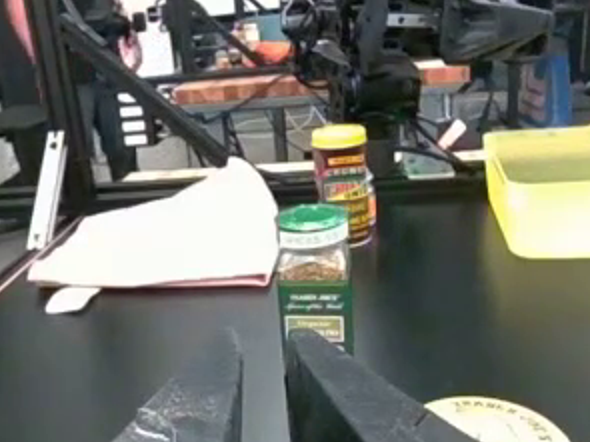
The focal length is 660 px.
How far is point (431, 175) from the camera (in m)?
0.734
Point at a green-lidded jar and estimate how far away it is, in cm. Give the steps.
Location: (317, 297)
Endpoints: (279, 280), (349, 278)
Size in the image = √((349 - 279)² + (280 - 278)²) = 70 px
True size ≈ 4.1 cm
Distance from the camera = focal length · true size / size in the image = 660 · 4.1 / 70 = 38.7 cm
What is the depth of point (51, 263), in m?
0.626
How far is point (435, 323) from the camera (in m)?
0.465
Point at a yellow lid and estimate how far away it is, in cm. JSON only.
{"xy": [343, 135], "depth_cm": 58.8}
